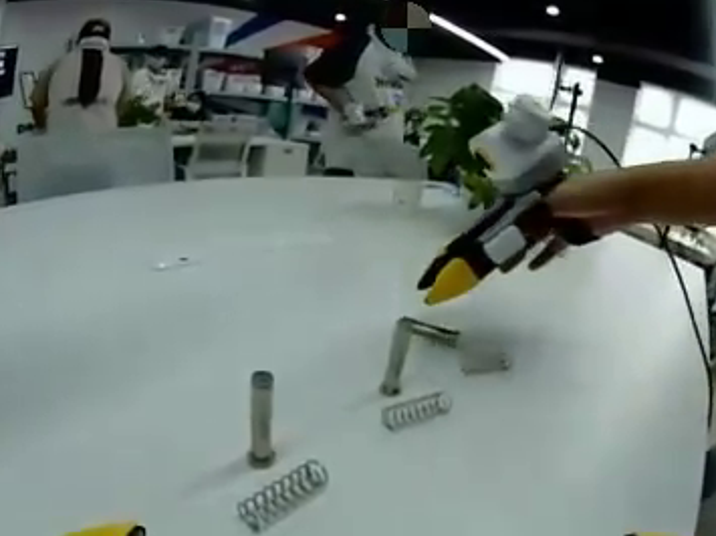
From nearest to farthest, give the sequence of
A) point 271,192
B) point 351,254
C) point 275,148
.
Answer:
point 351,254 < point 271,192 < point 275,148

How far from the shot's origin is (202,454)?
0.710 feet

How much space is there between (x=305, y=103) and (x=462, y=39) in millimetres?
2836

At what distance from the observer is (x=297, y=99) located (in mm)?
3869

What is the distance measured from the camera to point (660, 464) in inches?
9.47

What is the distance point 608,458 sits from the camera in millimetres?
247

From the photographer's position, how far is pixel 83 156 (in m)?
0.895

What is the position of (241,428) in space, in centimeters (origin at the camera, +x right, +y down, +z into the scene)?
(-7.4, 9.6, 24.4)

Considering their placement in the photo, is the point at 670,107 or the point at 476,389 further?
the point at 670,107

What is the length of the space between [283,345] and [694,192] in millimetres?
374

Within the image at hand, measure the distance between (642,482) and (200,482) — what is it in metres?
0.290

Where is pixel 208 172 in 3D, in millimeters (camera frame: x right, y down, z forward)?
(-1051, -700, 2848)

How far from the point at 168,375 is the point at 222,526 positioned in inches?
5.57

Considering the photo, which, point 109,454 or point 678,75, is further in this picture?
point 678,75

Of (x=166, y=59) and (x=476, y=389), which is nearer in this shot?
(x=476, y=389)

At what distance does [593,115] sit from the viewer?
15.215 feet

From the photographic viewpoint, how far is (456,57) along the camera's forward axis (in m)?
5.487

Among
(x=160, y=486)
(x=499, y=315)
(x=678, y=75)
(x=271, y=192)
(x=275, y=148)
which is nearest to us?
(x=160, y=486)

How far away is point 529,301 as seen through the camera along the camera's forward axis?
54.7 cm

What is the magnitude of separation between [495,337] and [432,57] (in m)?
6.227

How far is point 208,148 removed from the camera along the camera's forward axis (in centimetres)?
277.8

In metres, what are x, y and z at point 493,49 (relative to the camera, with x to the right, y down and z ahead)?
(1.731, -3.074, 5.106)

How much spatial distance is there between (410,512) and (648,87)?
18.992ft
